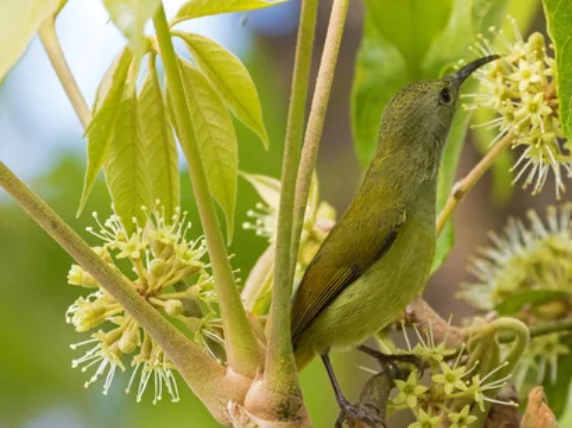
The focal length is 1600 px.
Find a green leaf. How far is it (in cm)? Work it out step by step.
Location: (214, 140)
Opposite edges: (187, 62), (232, 237)
Size in pixels = sqrt((232 - 187)**2 + (237 - 62)**2) = 181 px
Physical size ~ 4.6 cm
Distance = focal length * physical size / size in pixels = 1600 * 4.6 / 181 = 40.7 cm
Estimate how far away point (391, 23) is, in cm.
48.6
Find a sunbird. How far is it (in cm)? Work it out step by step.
Location: (381, 230)
Opposite edges: (336, 398), (476, 60)
Size in pixels = sqrt((476 - 336)**2 + (398 - 60)**2) = 366 px
Physical size ~ 10.4 cm
Distance = focal length * physical size / size in pixels = 1600 * 10.4 / 366 = 45.5 cm
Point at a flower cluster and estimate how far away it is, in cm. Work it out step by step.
Location: (158, 286)
Opposite edges: (126, 391), (175, 209)
Size in pixels = sqrt((175 - 126)**2 + (391 - 209)**2) = 188 px
Physical size ~ 4.6 cm
Distance = focal length * physical size / size in pixels = 1600 * 4.6 / 188 = 39.1 cm
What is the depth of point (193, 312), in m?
0.386
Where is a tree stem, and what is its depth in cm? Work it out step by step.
Location: (209, 220)
Opposite edges: (156, 11), (249, 377)
Size in pixels = sqrt((249 - 156)**2 + (377 - 11)**2) = 378 px
Physical size ~ 8.6 cm
Distance = focal length * physical size / size in pixels = 1600 * 8.6 / 378 = 36.4 cm
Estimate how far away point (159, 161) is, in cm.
40.4
